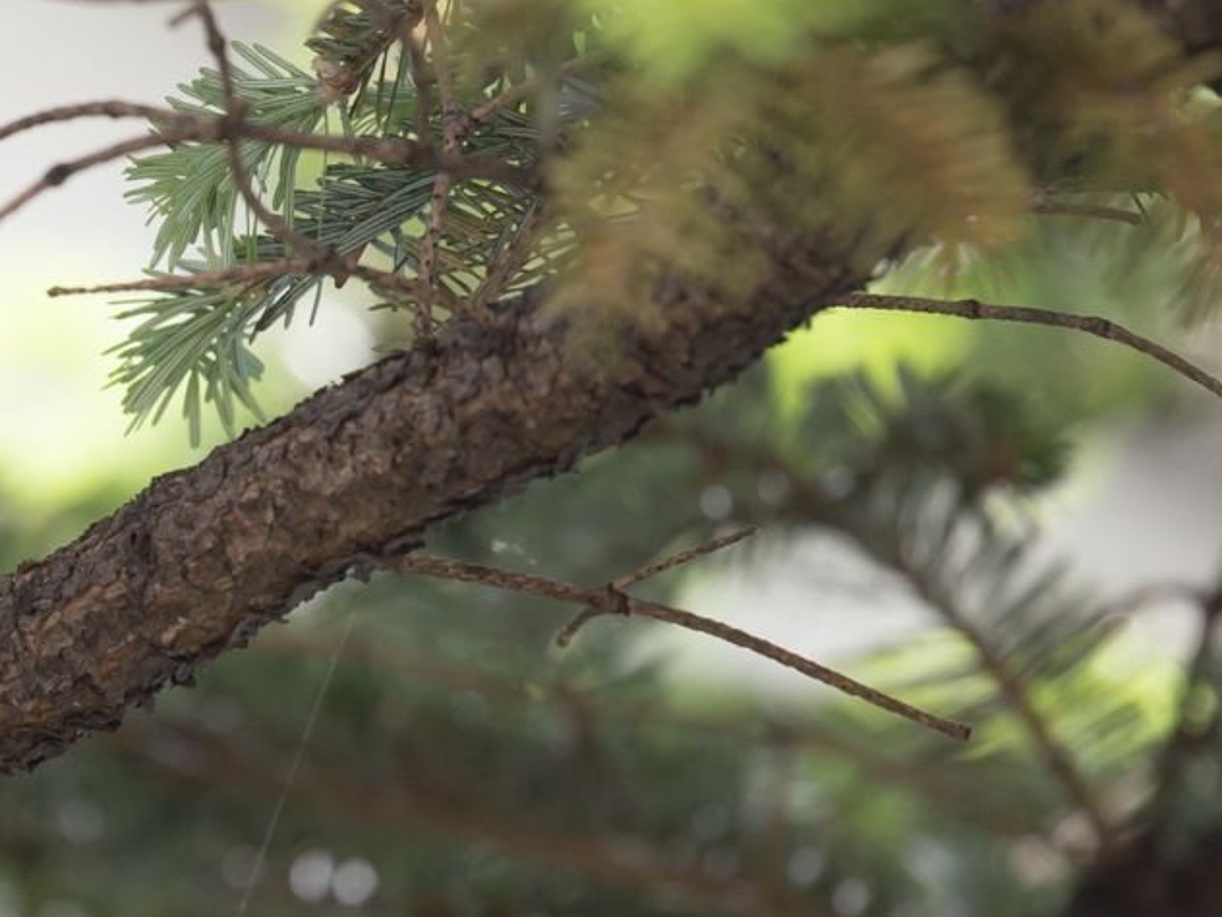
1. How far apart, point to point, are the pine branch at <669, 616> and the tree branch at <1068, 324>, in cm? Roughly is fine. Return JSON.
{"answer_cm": 10}
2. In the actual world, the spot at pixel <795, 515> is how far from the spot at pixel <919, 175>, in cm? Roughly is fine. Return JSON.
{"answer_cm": 35}
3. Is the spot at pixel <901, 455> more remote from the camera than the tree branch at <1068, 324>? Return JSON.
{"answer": true}
